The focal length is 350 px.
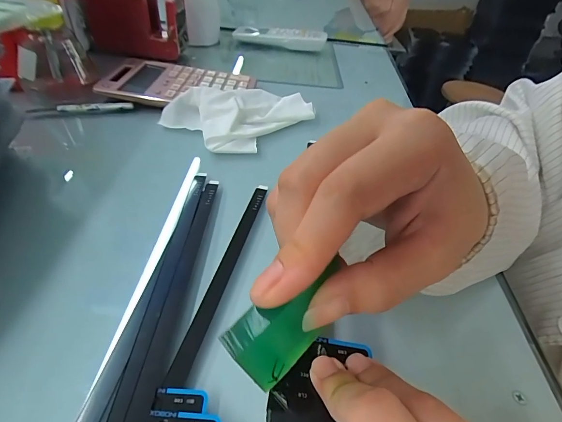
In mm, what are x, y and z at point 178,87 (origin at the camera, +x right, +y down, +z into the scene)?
(-124, -150, 423)

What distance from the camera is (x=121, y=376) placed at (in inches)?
7.16

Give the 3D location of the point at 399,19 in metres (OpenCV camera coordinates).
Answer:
(0.567, -0.914, 1.670)

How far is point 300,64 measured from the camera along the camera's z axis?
0.58 m

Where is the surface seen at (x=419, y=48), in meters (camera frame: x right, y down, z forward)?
(0.772, -0.909, 1.954)

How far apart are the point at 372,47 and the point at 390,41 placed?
124.9 cm

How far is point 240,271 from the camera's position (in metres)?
0.24

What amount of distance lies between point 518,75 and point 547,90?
2198mm

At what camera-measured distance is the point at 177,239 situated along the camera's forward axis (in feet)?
0.84

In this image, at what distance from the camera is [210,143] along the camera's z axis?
1.144 ft

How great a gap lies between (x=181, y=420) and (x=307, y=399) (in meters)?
0.07

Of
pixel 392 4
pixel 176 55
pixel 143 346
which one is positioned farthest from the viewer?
pixel 392 4

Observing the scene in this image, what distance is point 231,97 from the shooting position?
1.260 feet

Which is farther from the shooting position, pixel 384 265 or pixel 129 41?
pixel 129 41

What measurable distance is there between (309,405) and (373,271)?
67mm

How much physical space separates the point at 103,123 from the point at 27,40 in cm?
11.1

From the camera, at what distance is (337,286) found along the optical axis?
0.406ft

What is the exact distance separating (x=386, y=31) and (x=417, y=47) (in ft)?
1.32

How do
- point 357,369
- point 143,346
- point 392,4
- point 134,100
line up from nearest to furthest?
point 357,369
point 143,346
point 134,100
point 392,4

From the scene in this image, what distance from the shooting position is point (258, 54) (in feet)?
1.91

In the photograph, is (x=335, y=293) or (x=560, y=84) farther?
(x=560, y=84)

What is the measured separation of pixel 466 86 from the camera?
1.40m

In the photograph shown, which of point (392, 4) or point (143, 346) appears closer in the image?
point (143, 346)
